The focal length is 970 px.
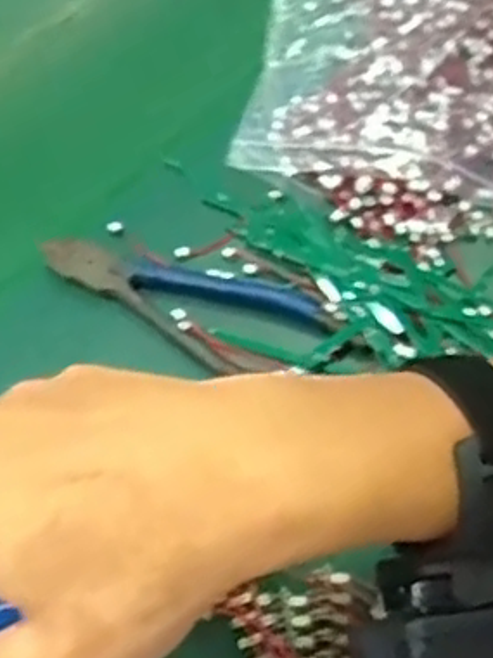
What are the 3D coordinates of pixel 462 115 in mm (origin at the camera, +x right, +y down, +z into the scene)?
(101, -99, 444)

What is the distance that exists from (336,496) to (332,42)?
301mm

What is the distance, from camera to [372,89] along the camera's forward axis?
0.453m

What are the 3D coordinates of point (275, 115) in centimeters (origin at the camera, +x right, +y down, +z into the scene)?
(1.4, -10.0, 45.0)

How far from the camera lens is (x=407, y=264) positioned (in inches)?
16.56

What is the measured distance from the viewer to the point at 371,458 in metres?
0.255

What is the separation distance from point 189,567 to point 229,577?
1.0cm

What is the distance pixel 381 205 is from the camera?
1.406 feet

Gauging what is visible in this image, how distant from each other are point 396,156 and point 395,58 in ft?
0.201

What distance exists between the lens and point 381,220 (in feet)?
1.404

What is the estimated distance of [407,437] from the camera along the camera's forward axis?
0.262 m

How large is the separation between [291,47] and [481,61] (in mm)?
94

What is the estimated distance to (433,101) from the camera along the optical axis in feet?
1.437

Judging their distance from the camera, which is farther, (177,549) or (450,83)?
(450,83)

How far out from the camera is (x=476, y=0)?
1.497ft

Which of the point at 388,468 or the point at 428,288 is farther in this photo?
the point at 428,288

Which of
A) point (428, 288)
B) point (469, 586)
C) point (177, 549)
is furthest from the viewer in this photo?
point (428, 288)

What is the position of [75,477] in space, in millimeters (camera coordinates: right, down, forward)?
(-43, 37, 250)

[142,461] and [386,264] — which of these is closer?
[142,461]

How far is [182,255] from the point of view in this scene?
1.437ft

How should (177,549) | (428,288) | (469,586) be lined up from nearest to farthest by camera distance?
(177,549) < (469,586) < (428,288)

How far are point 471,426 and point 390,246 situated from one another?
0.172 meters
